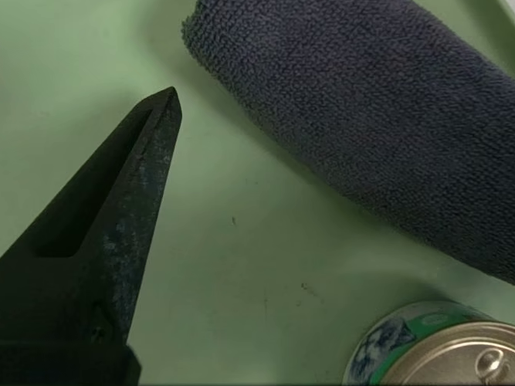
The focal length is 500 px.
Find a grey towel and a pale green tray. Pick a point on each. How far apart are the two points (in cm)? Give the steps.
Grey towel: pixel (354, 79), depth ≈ 11.6 cm
Pale green tray: pixel (8, 15), depth ≈ 15.4 cm
Gap across the image ≈ 10.8 cm
Depth gap = 15.4 - 11.6 = 3.8 cm
Straight-line distance = √(gap across the image² + depth gap²) = √(10.8² + 3.8²) = 11.4 cm
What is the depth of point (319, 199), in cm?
16.4
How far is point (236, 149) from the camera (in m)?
0.161
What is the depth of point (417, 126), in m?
0.119
